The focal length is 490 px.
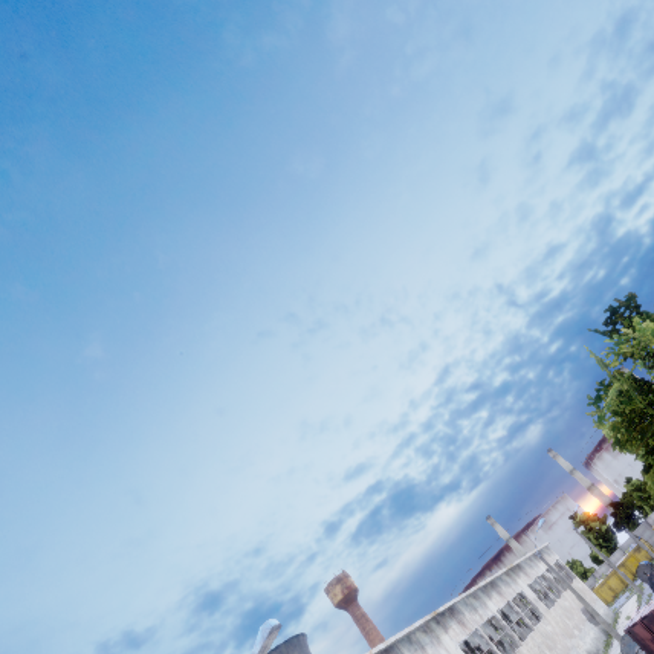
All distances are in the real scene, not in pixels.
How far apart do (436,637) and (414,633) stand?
1.86 meters

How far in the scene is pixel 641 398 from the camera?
28.2ft

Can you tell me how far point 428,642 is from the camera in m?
26.5

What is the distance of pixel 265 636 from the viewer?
1168cm

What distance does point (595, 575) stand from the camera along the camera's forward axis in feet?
227

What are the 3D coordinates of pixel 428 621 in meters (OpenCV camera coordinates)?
(6.23, 17.67, 28.22)

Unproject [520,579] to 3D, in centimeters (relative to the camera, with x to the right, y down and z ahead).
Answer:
(1780, 2313, 4209)

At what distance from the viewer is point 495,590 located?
37.2 meters

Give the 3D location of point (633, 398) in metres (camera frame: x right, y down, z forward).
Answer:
(5.95, 1.38, 8.76)

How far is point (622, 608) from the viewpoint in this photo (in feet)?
168

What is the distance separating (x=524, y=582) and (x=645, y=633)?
24.0 m

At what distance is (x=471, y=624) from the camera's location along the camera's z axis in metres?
30.8

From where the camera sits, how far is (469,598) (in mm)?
33573

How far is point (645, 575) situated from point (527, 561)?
13.8 m

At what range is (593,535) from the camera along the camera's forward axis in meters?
71.8
